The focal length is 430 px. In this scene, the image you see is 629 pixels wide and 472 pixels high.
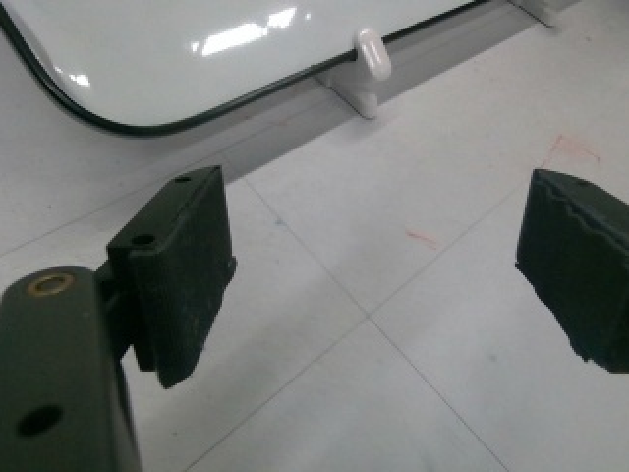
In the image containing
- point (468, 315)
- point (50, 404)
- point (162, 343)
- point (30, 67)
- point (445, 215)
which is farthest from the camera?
point (445, 215)

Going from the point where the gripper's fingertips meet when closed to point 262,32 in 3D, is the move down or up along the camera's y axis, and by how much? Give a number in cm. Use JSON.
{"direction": "up", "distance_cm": 7.0}

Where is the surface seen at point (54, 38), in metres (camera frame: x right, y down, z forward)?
(-0.074, -0.057, 0.128)

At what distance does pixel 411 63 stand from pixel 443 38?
0.119 feet

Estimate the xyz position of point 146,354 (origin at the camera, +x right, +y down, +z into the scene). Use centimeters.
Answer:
(-3.1, 2.2, 8.3)

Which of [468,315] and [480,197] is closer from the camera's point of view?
[468,315]

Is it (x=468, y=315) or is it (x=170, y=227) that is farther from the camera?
(x=468, y=315)

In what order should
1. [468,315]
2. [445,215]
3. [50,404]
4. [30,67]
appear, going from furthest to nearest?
1. [445,215]
2. [468,315]
3. [30,67]
4. [50,404]

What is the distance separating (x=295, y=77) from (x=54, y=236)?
0.340ft

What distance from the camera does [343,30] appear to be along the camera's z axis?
17.6 centimetres

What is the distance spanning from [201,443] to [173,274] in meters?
0.07

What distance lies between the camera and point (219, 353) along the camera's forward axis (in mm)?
139

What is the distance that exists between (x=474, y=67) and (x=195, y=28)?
162 millimetres

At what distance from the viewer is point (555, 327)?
15.8 cm

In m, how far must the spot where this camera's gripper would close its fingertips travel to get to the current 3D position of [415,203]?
0.08

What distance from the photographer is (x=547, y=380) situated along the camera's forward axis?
5.79 inches

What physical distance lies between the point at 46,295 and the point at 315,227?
0.11 meters

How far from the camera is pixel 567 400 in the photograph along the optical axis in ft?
0.47

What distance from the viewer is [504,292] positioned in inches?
6.44

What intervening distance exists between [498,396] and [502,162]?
112mm

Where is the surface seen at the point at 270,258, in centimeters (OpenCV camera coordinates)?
(-1.6, 0.8, 15.9)

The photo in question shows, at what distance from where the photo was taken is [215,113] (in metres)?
0.15

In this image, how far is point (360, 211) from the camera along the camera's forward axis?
17.5 centimetres

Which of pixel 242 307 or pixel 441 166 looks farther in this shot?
pixel 441 166

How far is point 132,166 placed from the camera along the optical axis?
173 mm

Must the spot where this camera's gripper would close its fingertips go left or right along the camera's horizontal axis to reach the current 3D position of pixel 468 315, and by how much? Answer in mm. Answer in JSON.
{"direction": "right", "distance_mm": 44}

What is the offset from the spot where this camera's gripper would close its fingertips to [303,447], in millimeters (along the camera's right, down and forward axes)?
(-17, 68, 21)
